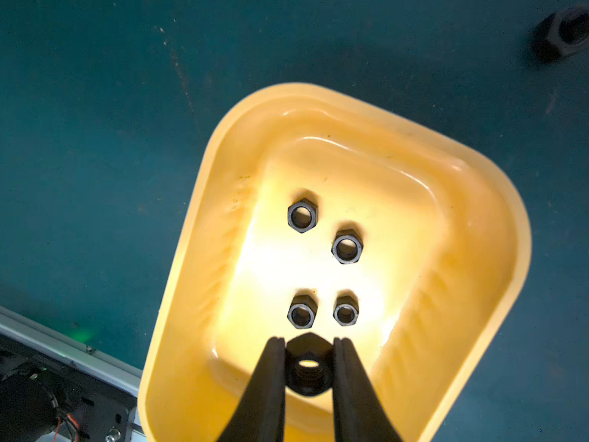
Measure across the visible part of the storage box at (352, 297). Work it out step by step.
True size ~ 16.8 cm
Endpoints: (177, 247), (492, 338)
Size in pixels = sqrt((492 - 177)**2 + (338 - 247)**2) = 328 px
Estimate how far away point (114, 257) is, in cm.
23.4
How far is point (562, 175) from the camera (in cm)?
16.9
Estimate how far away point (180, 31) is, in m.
0.196
